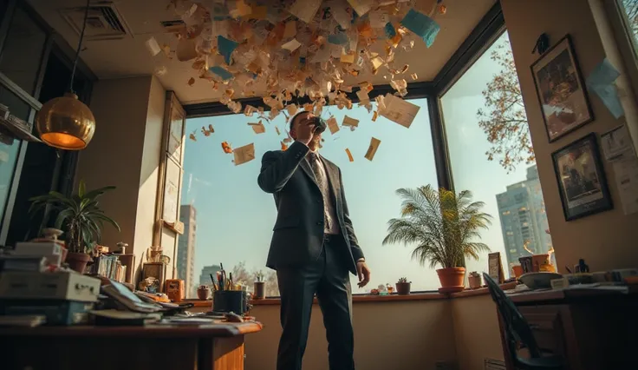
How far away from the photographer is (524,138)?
262 cm

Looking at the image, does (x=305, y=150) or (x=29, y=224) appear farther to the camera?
(x=29, y=224)

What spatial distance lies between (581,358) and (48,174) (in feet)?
11.5

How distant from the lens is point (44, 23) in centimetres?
275

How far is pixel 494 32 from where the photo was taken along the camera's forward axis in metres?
2.80

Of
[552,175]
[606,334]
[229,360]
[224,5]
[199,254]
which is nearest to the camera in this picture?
[229,360]

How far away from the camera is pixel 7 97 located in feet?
7.68

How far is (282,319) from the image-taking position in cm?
152

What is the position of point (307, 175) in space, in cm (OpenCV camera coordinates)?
(-5, -4, 179)

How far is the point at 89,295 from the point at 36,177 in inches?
108

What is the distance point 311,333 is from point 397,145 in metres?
1.71

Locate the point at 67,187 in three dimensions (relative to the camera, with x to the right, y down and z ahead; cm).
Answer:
(-198, 2, 316)

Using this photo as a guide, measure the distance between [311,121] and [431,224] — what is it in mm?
1545

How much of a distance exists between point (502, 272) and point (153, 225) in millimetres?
2678

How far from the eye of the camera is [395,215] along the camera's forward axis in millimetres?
3277

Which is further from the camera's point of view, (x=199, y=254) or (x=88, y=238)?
(x=199, y=254)

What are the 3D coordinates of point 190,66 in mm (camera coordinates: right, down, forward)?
(-1051, -966, 3283)

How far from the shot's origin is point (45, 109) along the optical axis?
195cm

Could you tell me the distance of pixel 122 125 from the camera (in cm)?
336

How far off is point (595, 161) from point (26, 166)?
3.74m

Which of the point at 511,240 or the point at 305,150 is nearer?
the point at 305,150

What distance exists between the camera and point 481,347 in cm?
258

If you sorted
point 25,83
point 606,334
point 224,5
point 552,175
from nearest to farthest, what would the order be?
1. point 606,334
2. point 224,5
3. point 552,175
4. point 25,83
